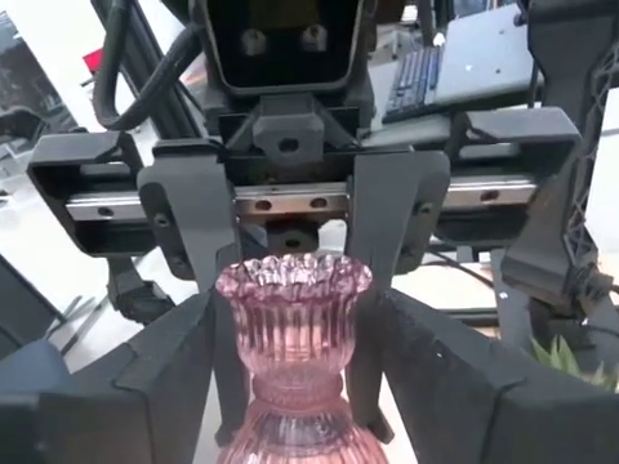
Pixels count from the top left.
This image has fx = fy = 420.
Going by the hand-eye camera, the hand must shift toward the cup at (290, 290) up.
To line the gripper up with the cup at (290, 290), it needs to move 0.004 metres left.
